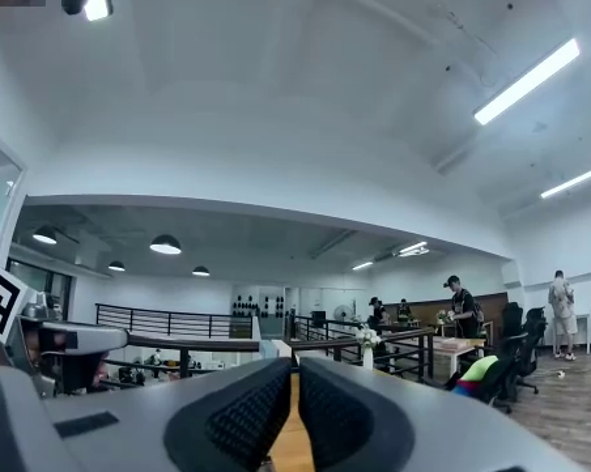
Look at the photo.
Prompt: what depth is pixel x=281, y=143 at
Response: The camera is 2062 millimetres from pixel x=281, y=143.

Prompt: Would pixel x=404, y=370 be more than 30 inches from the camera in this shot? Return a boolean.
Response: true

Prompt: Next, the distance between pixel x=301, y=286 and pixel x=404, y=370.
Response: Approximately 5056 millimetres.

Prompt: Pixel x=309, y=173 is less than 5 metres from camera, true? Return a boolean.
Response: true

